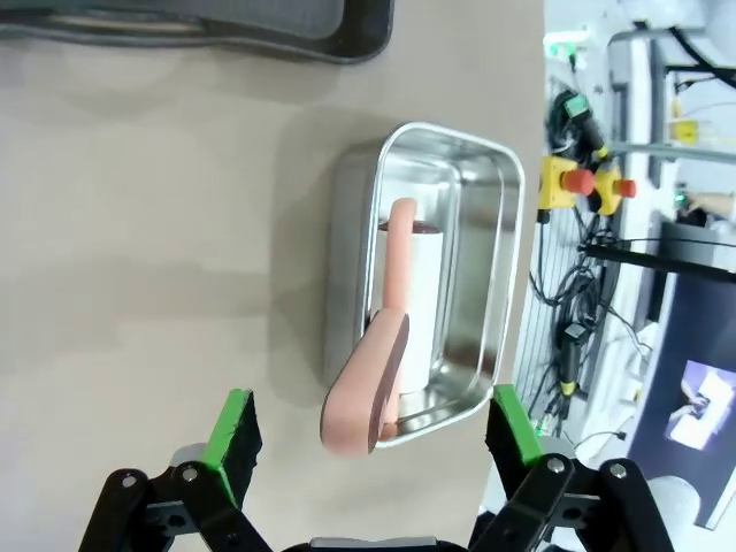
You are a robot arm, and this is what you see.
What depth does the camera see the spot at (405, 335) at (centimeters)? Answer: 20.8
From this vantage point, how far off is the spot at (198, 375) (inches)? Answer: 8.4
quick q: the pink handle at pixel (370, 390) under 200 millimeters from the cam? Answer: Yes.
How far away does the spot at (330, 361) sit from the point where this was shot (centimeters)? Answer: 25.2
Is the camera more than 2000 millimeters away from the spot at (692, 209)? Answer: No.
